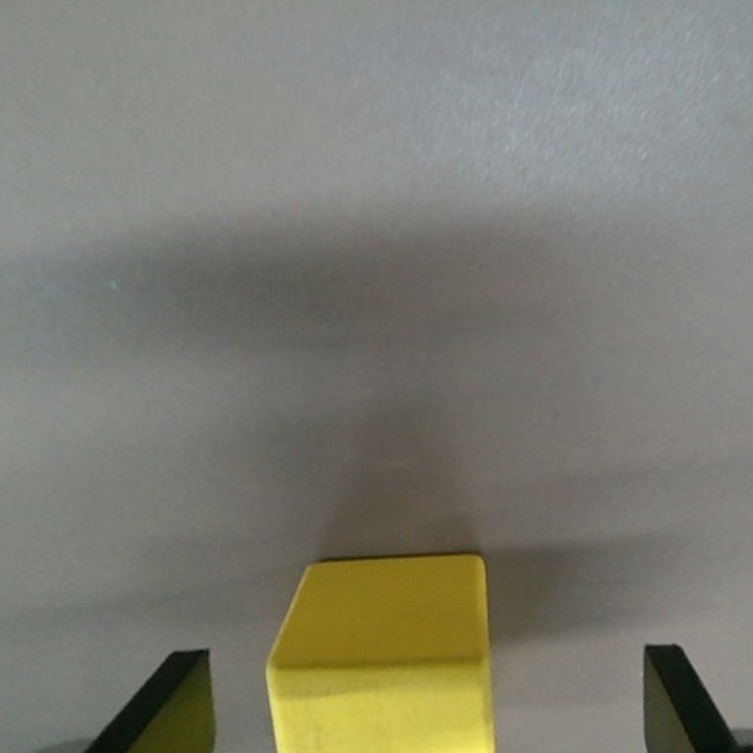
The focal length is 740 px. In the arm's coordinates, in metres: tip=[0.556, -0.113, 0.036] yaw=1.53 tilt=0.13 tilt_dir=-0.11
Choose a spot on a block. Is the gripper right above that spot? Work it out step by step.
Block: at (384, 719)
Where the gripper would land: (429, 654)
Error right in the image: about -0.010 m
Error up in the image: about -0.013 m
Image right, in the arm's axes = (cos(yaw), sin(yaw)) = (cos(1.53), sin(1.53)) = (0.041, 0.999)
Image up, in the arm's axes = (-sin(yaw), cos(yaw)) = (-0.999, 0.041)
Move = error right * image right + error up * image up = -0.010 * (0.041, 0.999) + (-0.013) * (-0.999, 0.041) = (0.013, -0.011) m
Goal = tip + move = (0.556, -0.113) + (0.013, -0.011) = (0.569, -0.124) m
Length of the move = sqrt(0.013^2 + (-0.011)^2) = 0.017 m
Lined up (within 0.02 m)? 0.017 < 0.02, so yes
